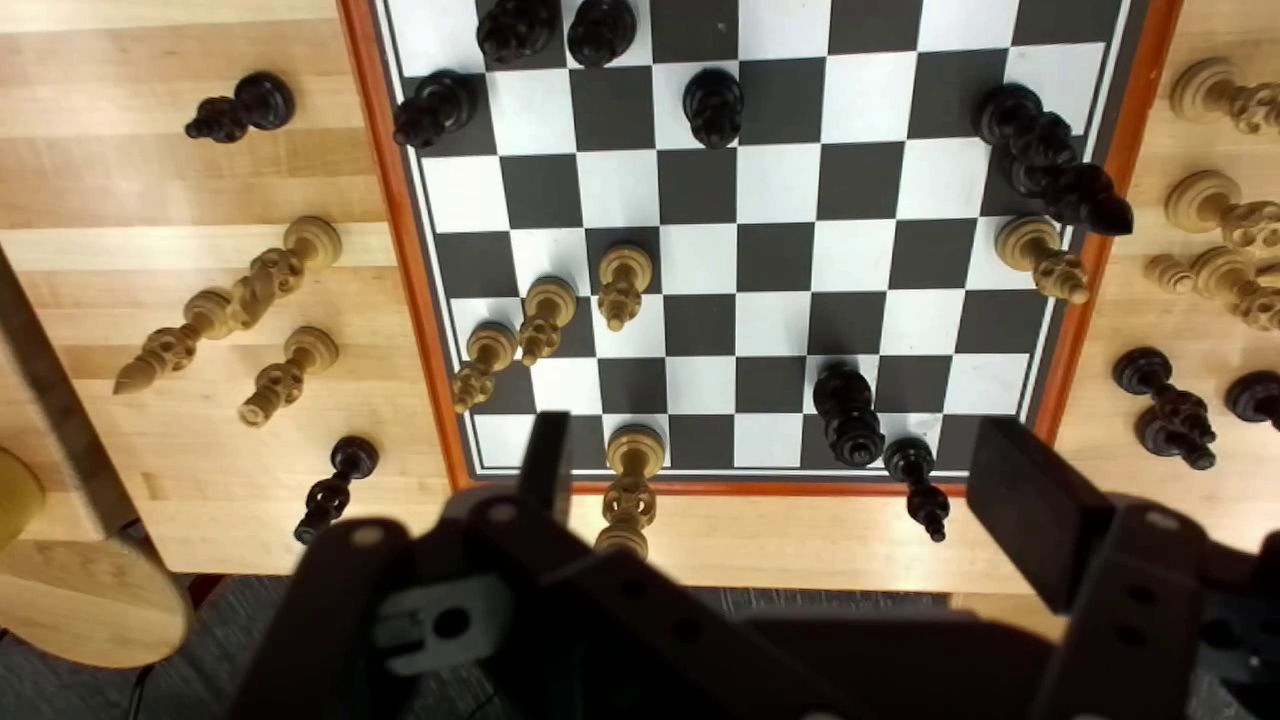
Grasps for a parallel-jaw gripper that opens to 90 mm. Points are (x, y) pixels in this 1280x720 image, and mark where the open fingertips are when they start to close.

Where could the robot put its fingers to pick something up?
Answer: [[237, 247], [303, 310]]

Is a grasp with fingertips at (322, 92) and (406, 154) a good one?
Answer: No

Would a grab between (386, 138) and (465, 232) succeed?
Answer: No

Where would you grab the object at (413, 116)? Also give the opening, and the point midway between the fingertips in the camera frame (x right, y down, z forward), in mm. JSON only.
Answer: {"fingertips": [[386, 62], [473, 163]], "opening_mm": 54, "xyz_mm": [-94, -110, 327]}

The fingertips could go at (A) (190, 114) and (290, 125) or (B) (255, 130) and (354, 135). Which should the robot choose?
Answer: A

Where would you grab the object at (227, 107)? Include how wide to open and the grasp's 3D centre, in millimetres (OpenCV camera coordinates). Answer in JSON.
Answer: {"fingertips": [[212, 69], [265, 154]], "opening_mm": 43, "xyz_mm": [-195, -120, 356]}

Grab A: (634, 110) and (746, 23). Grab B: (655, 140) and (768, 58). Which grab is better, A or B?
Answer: B

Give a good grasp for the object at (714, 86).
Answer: [[668, 110], [762, 101]]

